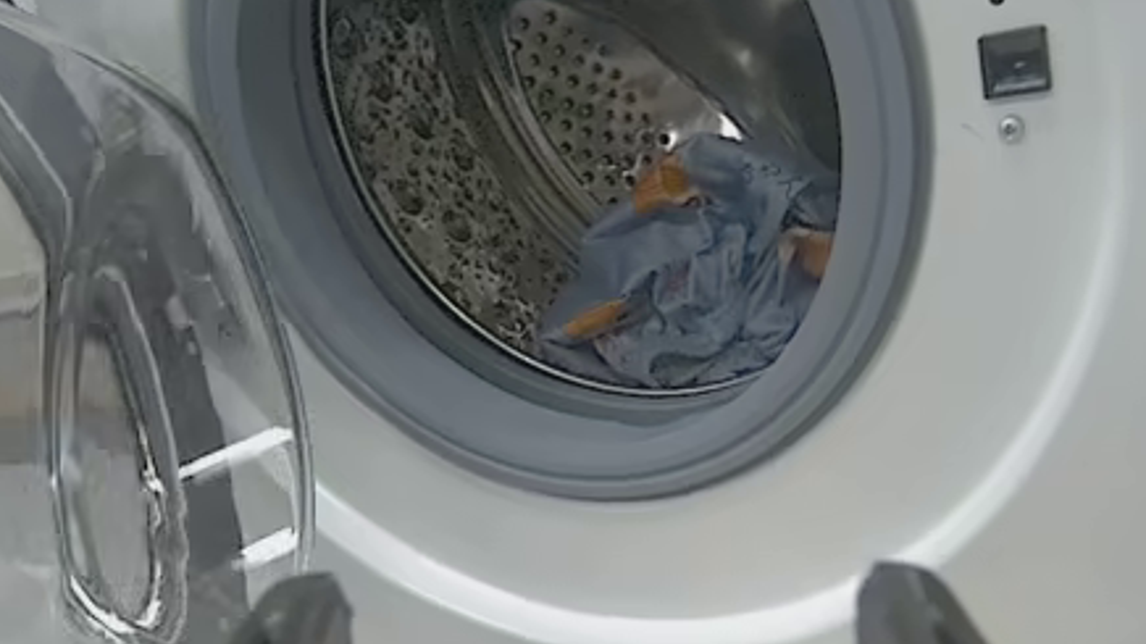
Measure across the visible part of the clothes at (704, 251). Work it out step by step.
True size ≈ 13.8 cm
Opposite edges: (635, 390), (758, 146)
Apparent size = sqrt((758 - 635)^2 + (390 - 146)^2) = 273 px
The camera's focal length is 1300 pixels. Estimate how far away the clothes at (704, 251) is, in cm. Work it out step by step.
Distance = focal length * true size / apparent size = 1300 * 13.8 / 273 = 65.7 cm
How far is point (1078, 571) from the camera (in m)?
0.50
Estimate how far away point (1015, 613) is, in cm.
51.8
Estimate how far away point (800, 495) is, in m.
0.56
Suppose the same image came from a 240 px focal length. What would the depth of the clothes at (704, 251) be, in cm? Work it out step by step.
Distance = focal length * true size / apparent size = 240 * 13.8 / 273 = 12.1 cm
